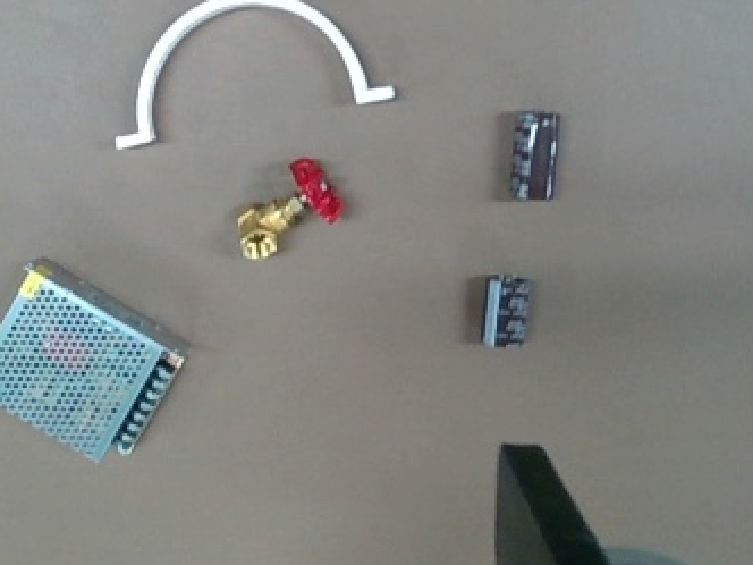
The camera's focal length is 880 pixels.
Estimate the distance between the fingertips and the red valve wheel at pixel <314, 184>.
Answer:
17.2 in
